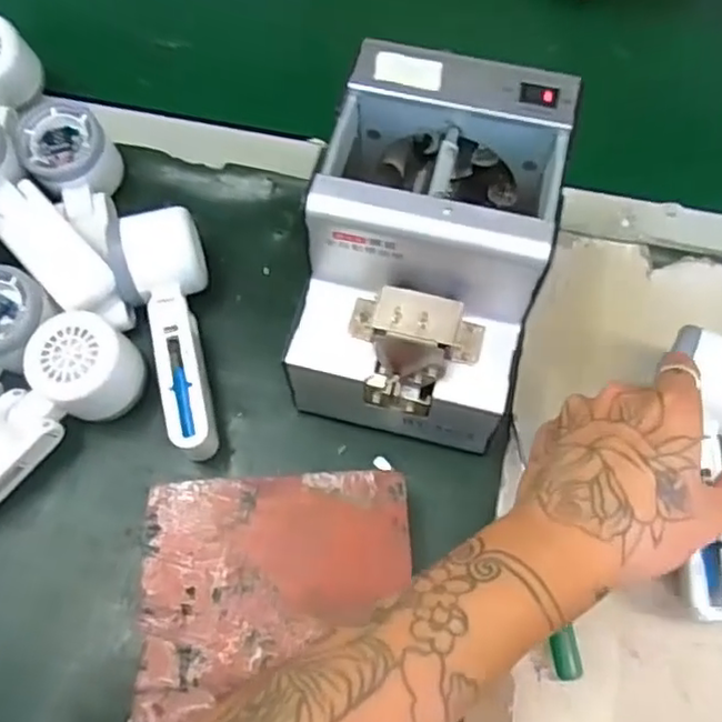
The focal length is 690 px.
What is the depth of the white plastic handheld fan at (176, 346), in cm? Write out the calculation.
Opposite edges: (150, 211), (212, 458)
Real size ≈ 16.2 cm
Size in the image = √((212 − 150)² + (458 − 211)²) = 255 px
Depth = focal length × real size ÷ size in the image = 690 × 16.2 ÷ 255 = 43.8 cm
